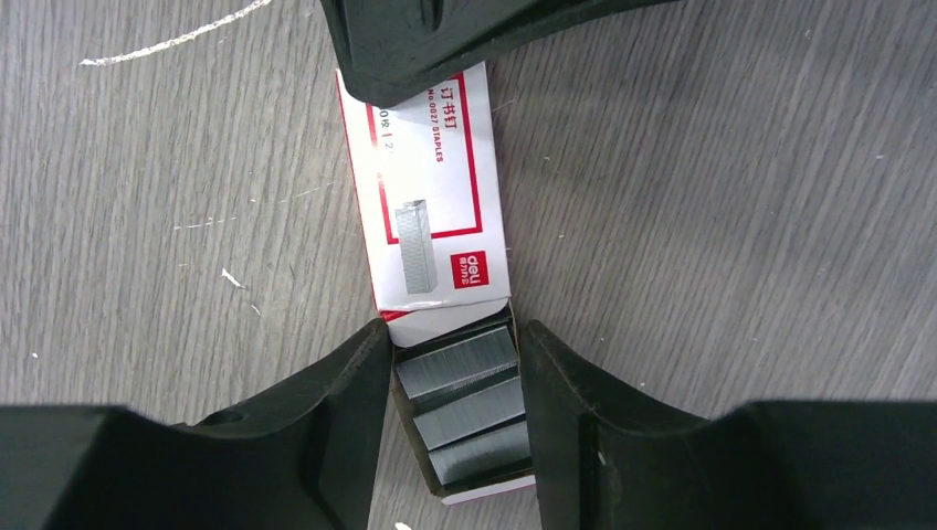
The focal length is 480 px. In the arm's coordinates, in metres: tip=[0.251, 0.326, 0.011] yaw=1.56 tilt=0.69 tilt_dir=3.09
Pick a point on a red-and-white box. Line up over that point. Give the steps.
Red-and-white box: pixel (421, 144)
Where the gripper would land: (453, 328)
Gap right in the image ~ -0.009 m
Gap up in the image ~ 0.055 m
Image right, in the arm's axes = (cos(yaw), sin(yaw)) = (cos(1.56), sin(1.56)) = (0.011, 1.000)
Image up, in the arm's axes = (-sin(yaw), cos(yaw)) = (-1.000, 0.011)
Move = gap right * image right + gap up * image up = -0.009 * (0.011, 1.000) + 0.055 * (-1.000, 0.011) = (-0.055, -0.008) m
Goal = tip + move = (0.251, 0.326) + (-0.055, -0.008) = (0.196, 0.318) m
Length of the move = sqrt((-0.055)**2 + (-0.008)**2) = 0.056 m
Lined up already (within 0.02 m)? 0.056 >= 0.02, so no
